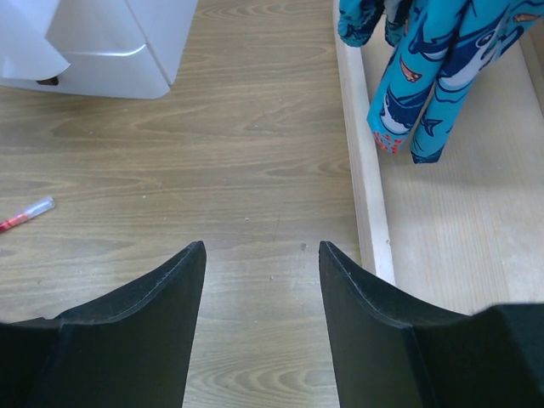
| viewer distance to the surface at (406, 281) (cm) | 32.8 |
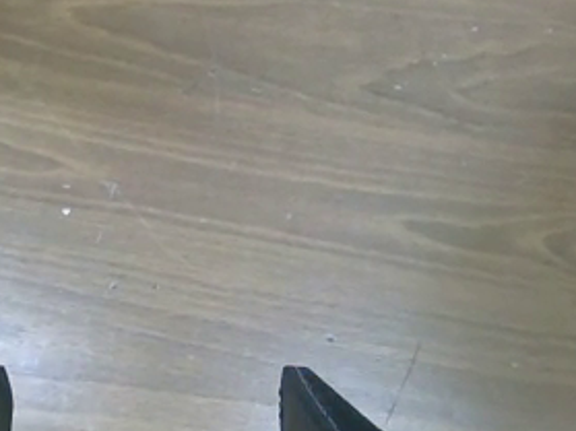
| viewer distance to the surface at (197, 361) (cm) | 32.0 |
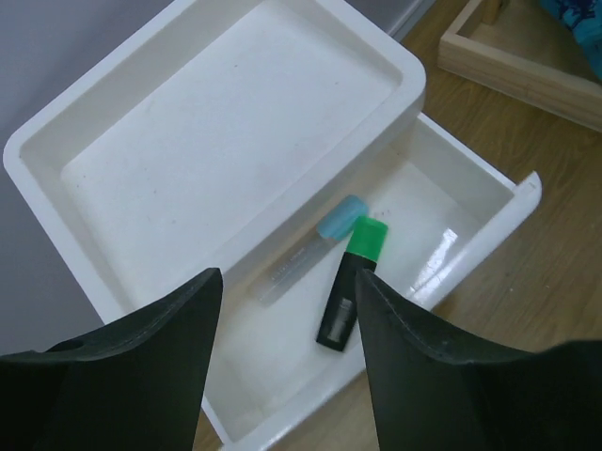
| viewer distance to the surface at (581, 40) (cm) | 35.7 |
